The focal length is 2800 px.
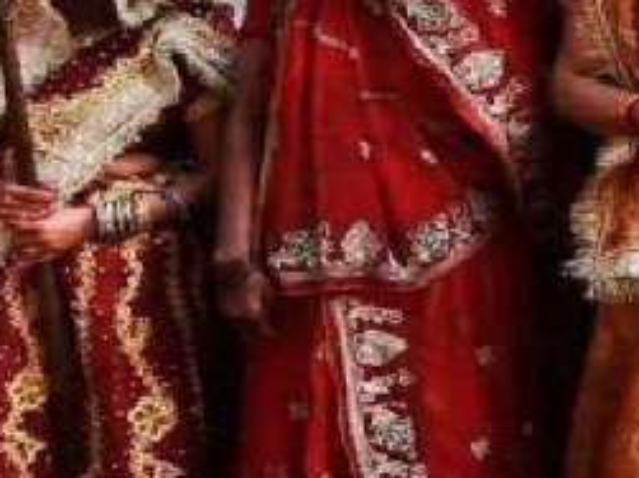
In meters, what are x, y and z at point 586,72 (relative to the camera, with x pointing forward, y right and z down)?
(4.97, 0.48, -0.30)

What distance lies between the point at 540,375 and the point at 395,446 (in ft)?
1.15

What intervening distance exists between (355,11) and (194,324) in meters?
0.70

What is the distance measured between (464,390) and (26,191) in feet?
2.91

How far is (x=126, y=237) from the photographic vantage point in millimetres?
5322

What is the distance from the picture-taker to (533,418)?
5238 millimetres

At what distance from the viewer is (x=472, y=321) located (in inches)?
202

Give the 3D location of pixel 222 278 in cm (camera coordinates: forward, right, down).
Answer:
(525, -18, 7)

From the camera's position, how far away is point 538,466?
5245mm

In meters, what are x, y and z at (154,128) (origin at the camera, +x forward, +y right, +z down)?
(5.39, -0.32, -0.21)

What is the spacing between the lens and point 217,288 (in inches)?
208

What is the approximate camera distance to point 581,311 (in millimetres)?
5377

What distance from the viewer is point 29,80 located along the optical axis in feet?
17.6

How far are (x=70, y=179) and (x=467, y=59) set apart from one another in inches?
31.5

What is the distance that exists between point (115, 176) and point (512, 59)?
2.67ft

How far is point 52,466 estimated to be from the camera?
535 centimetres

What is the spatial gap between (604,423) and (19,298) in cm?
113

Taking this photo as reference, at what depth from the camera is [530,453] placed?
17.1ft
